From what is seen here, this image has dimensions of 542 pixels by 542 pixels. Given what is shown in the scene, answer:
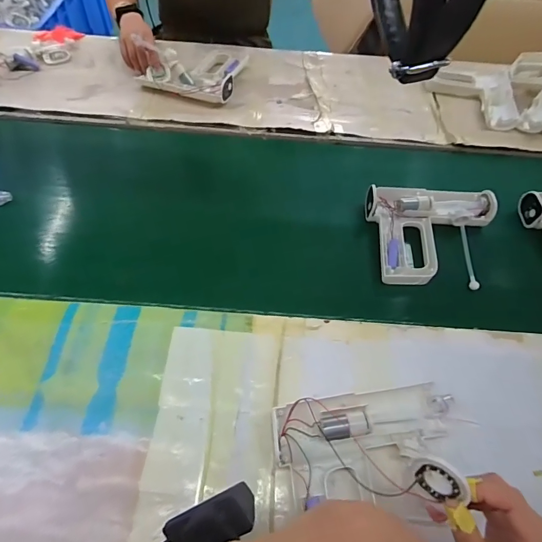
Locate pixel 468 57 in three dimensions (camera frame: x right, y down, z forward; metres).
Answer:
(0.650, -0.702, 1.236)

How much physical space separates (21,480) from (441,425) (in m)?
0.491

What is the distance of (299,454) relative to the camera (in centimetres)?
43.0

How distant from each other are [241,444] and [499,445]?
0.313 meters

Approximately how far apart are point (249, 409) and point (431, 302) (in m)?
0.472

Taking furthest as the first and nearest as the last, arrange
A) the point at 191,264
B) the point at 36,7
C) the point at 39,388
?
the point at 36,7 → the point at 191,264 → the point at 39,388

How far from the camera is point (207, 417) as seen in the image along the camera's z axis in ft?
1.489

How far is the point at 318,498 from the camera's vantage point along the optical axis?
396 millimetres

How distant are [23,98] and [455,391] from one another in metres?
0.968

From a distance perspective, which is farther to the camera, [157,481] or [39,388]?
[39,388]

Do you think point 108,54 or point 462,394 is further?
point 108,54

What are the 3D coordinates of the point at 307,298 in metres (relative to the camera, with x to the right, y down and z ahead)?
(0.078, 0.060, 0.809)

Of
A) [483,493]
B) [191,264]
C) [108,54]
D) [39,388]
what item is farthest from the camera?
[108,54]

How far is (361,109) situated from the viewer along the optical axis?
843mm

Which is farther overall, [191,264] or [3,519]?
[191,264]

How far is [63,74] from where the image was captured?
85.5 cm

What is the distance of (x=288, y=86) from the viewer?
2.843 feet

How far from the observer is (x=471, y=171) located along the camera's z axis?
77.6 cm

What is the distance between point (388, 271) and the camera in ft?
1.910

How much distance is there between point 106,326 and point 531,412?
22.45 inches

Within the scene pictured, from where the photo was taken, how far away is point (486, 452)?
44.9cm

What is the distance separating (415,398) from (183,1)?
1.061m

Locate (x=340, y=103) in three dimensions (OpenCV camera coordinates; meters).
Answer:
(0.155, -0.375, 0.843)
